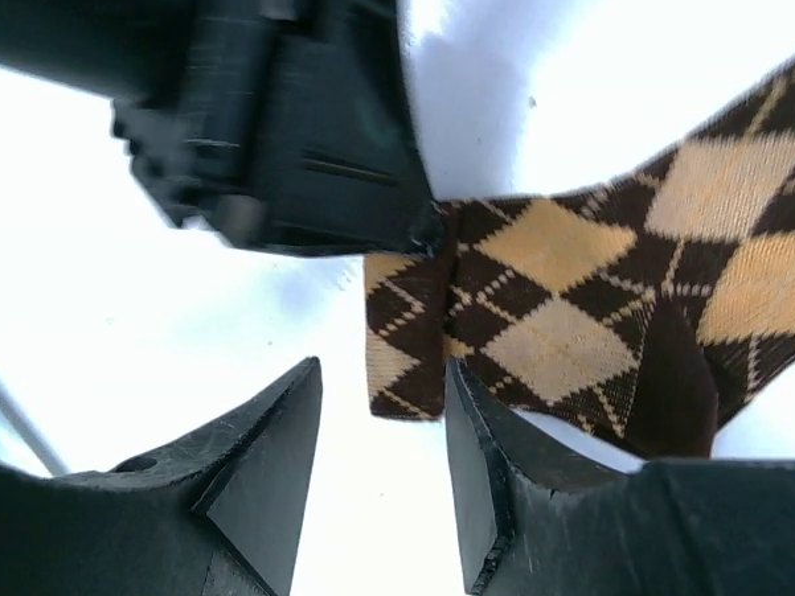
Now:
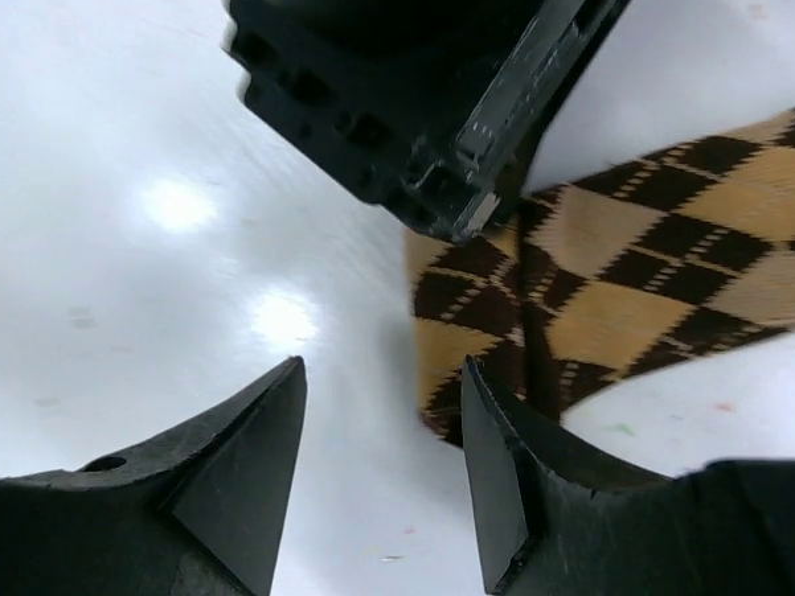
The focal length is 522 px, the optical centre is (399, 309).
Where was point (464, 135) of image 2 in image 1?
moved
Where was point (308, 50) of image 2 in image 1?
moved
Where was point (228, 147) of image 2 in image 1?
hidden
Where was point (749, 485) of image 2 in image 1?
on the gripper
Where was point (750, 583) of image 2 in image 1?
on the gripper
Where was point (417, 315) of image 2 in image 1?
moved
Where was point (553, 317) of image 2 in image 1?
moved
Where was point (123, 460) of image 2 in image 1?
on the gripper
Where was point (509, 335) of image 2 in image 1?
moved
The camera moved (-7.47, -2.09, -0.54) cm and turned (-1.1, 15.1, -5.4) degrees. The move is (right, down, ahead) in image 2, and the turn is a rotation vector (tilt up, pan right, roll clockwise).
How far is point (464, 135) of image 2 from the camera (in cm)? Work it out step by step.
In image 1: it moved, so can't triangulate
Depth by eye ≈ 9.7 cm
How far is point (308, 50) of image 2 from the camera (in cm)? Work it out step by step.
In image 1: it moved, so can't triangulate
Depth by eye ≈ 10.2 cm
